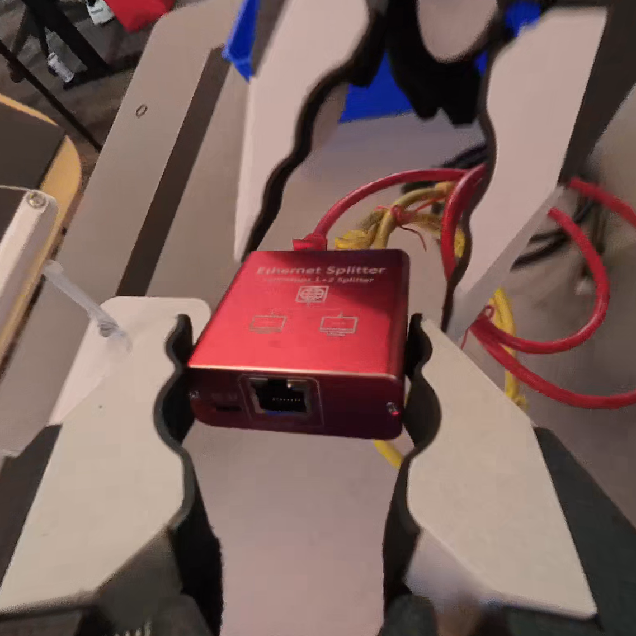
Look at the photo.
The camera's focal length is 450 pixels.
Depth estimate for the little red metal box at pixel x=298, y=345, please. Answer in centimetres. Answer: That's 11.4 centimetres.
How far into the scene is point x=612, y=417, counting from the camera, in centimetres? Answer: 28.2 centimetres, roughly.
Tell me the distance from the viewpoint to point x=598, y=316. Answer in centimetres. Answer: 23.4 centimetres, roughly.
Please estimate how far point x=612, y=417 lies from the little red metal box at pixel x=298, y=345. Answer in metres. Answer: Looks like 0.257 metres.
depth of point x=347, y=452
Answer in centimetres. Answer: Approximately 33.1 centimetres.
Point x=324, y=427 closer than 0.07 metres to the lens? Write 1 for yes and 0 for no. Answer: 0
